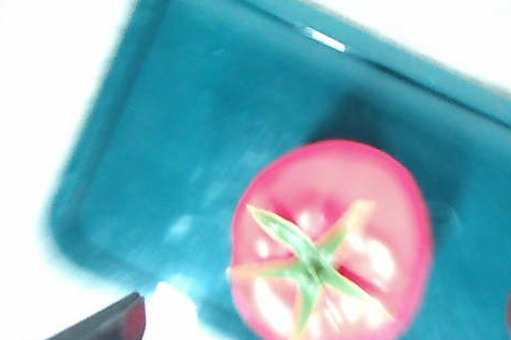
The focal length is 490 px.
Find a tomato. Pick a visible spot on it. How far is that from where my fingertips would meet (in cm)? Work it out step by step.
Where the fingertips would meet: at (330, 307), depth: about 12.3 cm
Tomato: at (333, 237), depth: about 16.9 cm
Ahead = object depth - fingertip depth = 16.9 - 12.3 = 4.6 cm
Right of the fingertips: about 0.1 cm
Down from the fingertips: about -1.3 cm
Total distance = sqrt(ahead^2 + right^2 + down^2) = sqrt(4.6^2 + 0.1^2 + (-1.3)^2) = 4.8 cm
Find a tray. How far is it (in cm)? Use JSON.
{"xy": [232, 74], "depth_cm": 23.4}
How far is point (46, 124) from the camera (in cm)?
24.2
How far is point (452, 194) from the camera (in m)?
0.234
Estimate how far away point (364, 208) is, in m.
0.173
